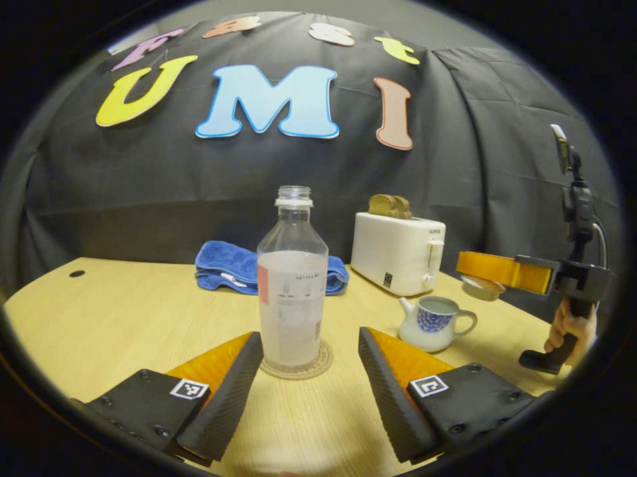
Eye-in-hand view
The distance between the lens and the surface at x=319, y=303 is seven inches.
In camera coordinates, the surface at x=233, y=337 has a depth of ten inches.
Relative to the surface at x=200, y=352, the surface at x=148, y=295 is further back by four inches.
